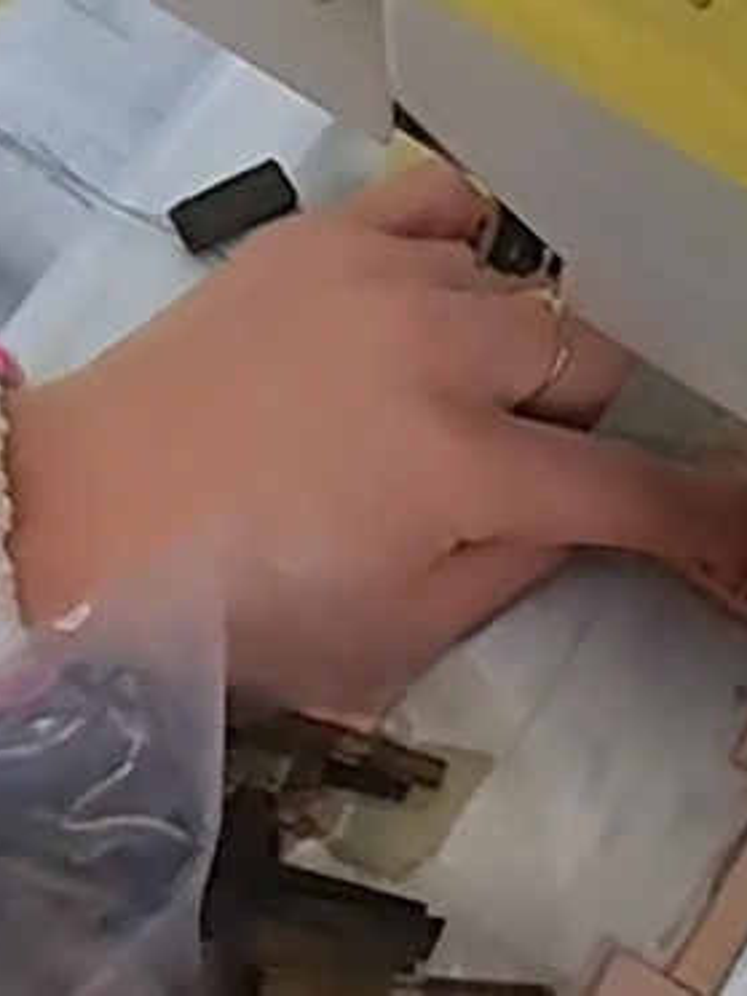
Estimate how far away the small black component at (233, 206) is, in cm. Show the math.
Edge pixels: (180, 239), (288, 177)
Physical size: about 2.4 cm
Size in pixels = sqrt((288 - 180)^2 + (239 - 177)^2) = 125 px
Focal length: about 1620 px
Distance from the camera = focal length * physical size / size in pixels = 1620 * 2.4 / 125 = 31.1 cm
